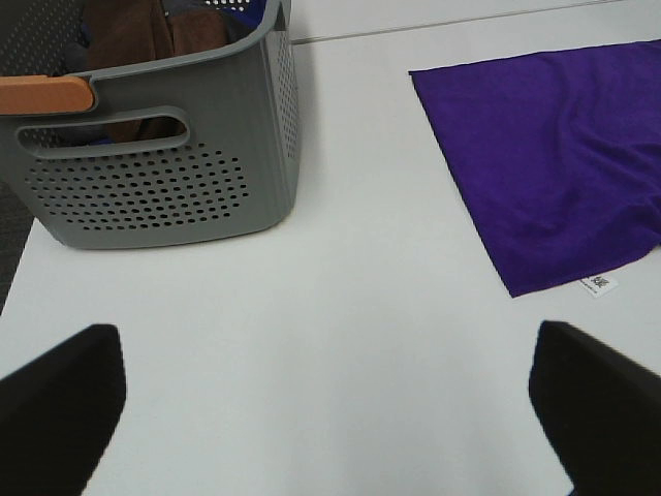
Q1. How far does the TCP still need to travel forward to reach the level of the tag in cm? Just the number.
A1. 27.4

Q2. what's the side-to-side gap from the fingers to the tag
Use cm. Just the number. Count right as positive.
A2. 22.6

